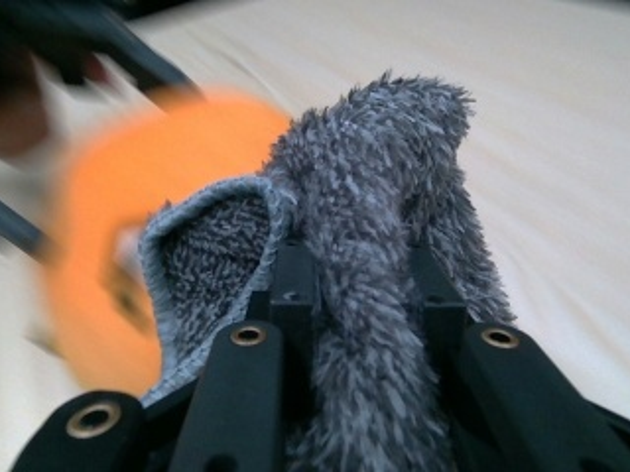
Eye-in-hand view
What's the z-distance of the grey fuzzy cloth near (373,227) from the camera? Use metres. Looks like 0.083m.
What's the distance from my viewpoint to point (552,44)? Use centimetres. Estimated at 37.4cm.
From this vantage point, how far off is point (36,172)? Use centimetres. I'd estimate 30.1cm.
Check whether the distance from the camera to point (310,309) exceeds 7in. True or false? false
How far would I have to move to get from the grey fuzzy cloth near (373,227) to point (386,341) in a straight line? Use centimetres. I get 2.3cm.
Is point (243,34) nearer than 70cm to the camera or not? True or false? true
